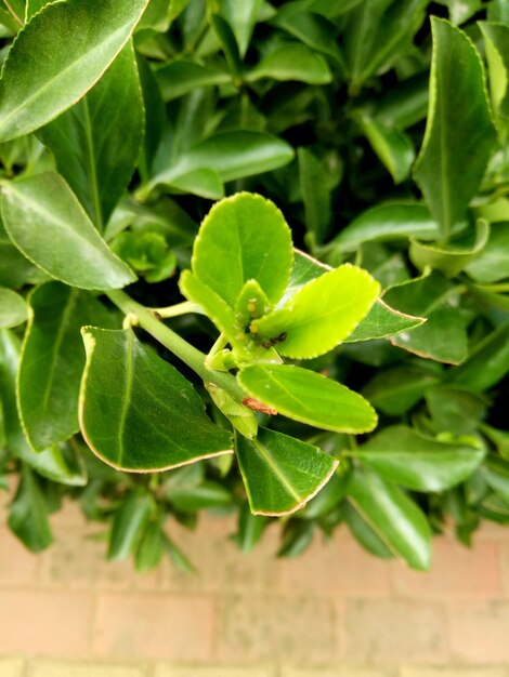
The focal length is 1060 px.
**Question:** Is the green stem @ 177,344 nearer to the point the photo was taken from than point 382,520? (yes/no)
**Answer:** yes

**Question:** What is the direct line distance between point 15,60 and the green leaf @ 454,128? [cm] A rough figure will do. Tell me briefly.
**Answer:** approx 13 centimetres

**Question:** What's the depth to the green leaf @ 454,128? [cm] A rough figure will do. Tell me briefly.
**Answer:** Depth: 32 centimetres.

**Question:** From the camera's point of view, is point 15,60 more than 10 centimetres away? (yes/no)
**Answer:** yes

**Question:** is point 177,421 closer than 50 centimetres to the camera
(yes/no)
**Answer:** yes

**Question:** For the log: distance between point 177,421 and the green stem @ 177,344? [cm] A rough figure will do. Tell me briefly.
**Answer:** Looks like 2 centimetres.

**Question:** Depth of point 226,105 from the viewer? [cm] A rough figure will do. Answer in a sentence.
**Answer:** Point 226,105 sits about 38 centimetres away.

